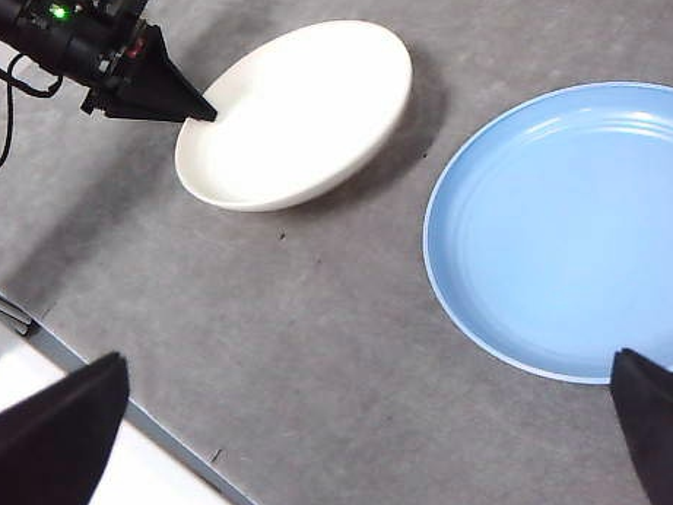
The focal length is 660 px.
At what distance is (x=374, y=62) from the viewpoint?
50.1 centimetres

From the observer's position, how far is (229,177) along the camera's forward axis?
0.521 meters

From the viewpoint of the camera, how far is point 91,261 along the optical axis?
562mm

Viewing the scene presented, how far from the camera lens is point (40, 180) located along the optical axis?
25.62 inches

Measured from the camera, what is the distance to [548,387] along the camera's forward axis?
14.19 inches

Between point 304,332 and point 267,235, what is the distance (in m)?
0.090

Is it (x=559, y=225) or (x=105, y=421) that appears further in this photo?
(x=559, y=225)

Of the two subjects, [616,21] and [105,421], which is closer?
[105,421]

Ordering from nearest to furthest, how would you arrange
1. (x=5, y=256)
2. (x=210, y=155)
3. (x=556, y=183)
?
(x=556, y=183), (x=210, y=155), (x=5, y=256)

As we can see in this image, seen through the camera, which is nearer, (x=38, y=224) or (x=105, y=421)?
(x=105, y=421)

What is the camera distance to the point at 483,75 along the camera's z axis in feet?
1.592

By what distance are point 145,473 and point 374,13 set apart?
0.409 meters

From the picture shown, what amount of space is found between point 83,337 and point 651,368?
48.3 centimetres

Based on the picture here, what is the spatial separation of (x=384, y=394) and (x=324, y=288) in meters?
0.089

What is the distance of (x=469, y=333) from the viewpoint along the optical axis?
37.0 centimetres

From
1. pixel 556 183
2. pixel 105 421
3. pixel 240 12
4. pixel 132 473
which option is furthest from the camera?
pixel 240 12

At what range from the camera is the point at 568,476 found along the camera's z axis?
33.5 centimetres

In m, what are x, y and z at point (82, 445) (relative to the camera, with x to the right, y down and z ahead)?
(-0.041, 0.031, 0.110)

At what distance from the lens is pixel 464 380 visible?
38.2cm

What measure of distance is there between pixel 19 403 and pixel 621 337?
0.316 m

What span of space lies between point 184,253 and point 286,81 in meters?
0.166

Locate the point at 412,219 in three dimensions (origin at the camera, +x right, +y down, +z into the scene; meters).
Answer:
(0.052, -0.023, 0.449)

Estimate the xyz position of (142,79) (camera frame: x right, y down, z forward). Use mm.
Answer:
(-143, -128, 489)
